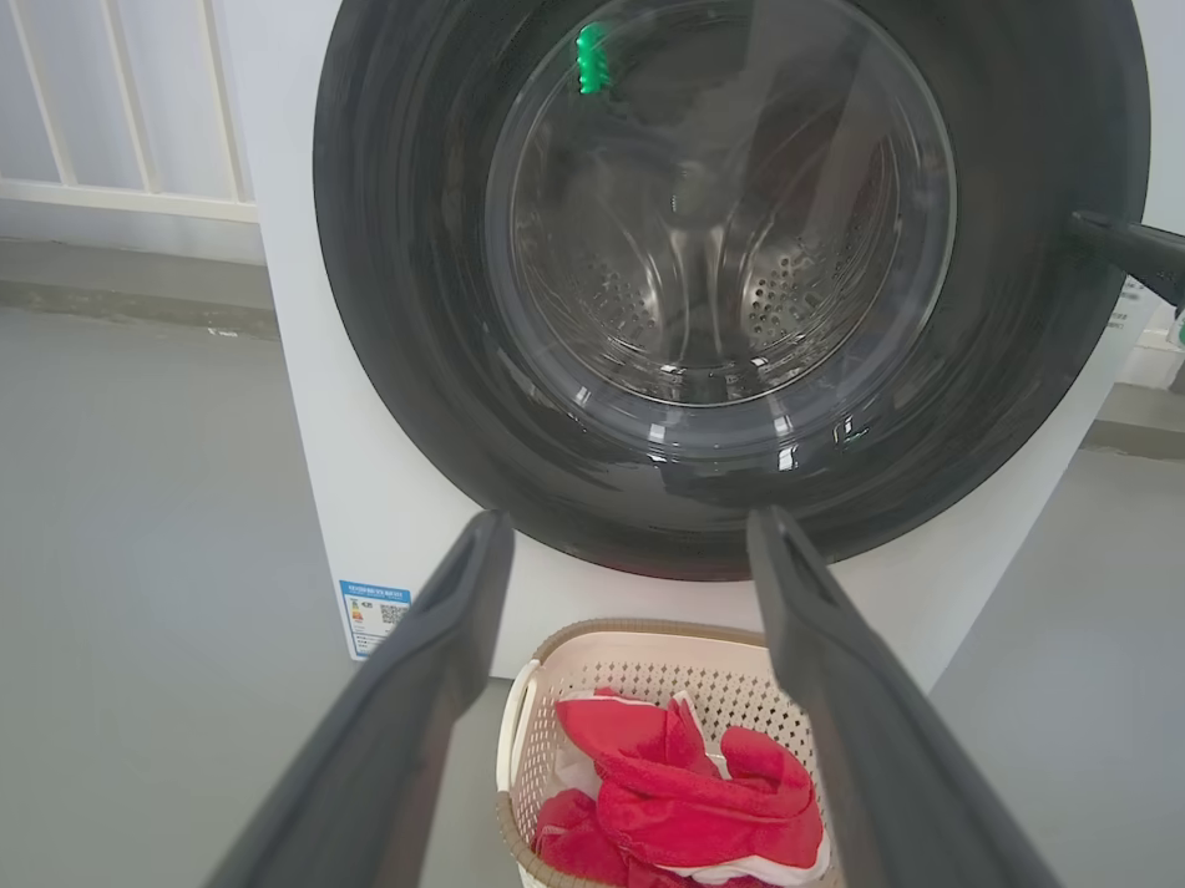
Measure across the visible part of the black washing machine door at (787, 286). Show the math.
Physical size: about 47.9 cm
Endpoints: (332, 286), (1119, 286)
Apparent size = 1119 - 332 = 787 px
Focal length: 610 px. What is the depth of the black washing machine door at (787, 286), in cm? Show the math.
Depth = focal length * physical size / apparent size = 610 * 47.9 / 787 = 37.1 cm
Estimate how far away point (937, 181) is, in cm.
35.9
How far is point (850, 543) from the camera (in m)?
0.46
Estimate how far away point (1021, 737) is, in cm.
67.9
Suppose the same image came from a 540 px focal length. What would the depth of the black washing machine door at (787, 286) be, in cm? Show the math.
Depth = focal length * physical size / apparent size = 540 * 47.9 / 787 = 32.9 cm
